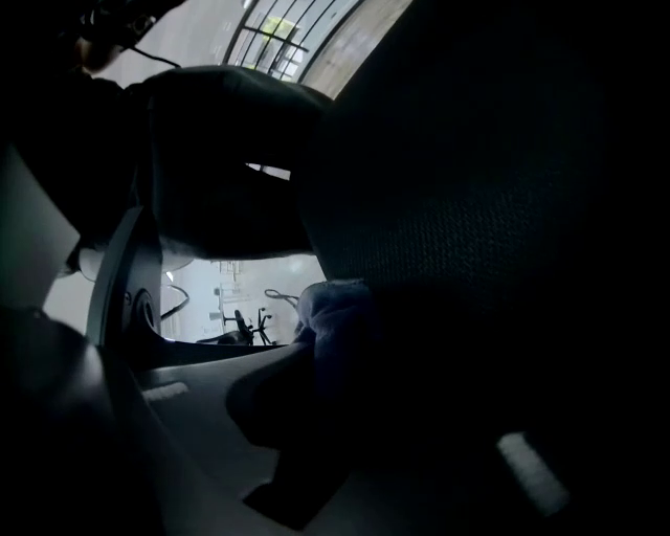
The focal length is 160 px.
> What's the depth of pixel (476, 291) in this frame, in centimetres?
Pixel (476, 291) sits about 7.6 cm away.
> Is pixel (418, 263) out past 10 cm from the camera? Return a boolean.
False
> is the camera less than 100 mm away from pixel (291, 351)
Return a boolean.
True
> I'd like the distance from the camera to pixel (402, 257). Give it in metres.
The camera is 0.088 m from pixel (402, 257).
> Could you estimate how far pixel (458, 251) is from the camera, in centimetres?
Looks like 6.8 cm.
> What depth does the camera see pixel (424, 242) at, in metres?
It's 0.078 m away.
